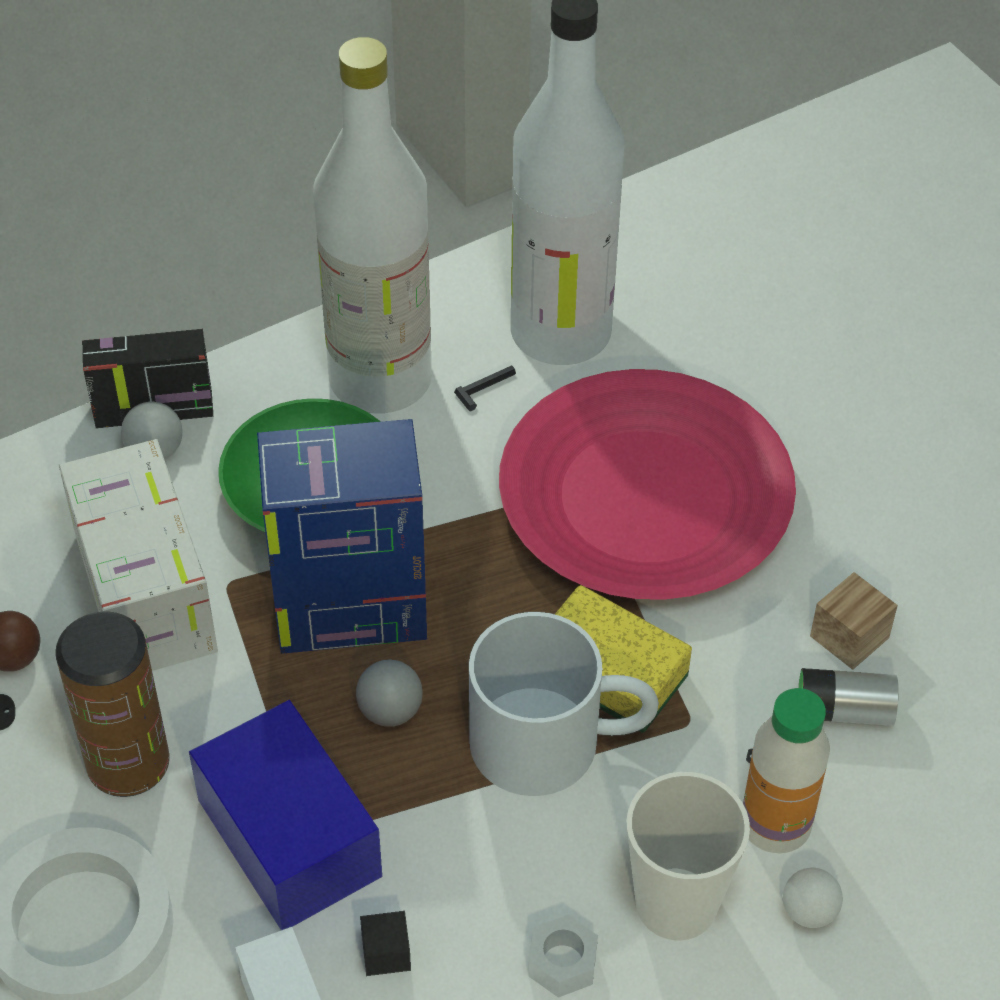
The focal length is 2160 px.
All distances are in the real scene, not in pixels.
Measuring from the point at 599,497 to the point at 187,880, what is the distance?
397mm

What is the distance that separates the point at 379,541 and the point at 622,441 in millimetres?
262

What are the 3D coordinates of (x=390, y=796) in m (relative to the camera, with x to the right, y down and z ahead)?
(-0.069, 0.187, 1.367)

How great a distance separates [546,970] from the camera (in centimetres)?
127.1

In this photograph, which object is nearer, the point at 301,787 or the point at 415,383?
the point at 301,787

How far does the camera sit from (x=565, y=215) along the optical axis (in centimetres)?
147.9

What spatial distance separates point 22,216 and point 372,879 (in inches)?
70.06

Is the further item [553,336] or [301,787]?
[553,336]

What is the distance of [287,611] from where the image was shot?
4.585ft

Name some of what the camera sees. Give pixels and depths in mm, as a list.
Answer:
- plate (647, 484): 1522 mm

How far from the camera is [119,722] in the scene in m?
1.30

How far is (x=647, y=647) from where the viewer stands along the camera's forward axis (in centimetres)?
140.0

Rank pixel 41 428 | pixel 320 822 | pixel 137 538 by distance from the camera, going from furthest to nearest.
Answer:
pixel 41 428 → pixel 137 538 → pixel 320 822

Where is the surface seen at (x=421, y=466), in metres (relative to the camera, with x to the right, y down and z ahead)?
(-0.056, -0.024, 1.536)

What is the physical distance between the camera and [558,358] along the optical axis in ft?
5.22

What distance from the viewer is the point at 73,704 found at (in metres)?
1.29

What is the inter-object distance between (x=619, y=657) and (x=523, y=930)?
0.19 m

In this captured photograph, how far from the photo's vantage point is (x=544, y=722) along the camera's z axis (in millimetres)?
1302
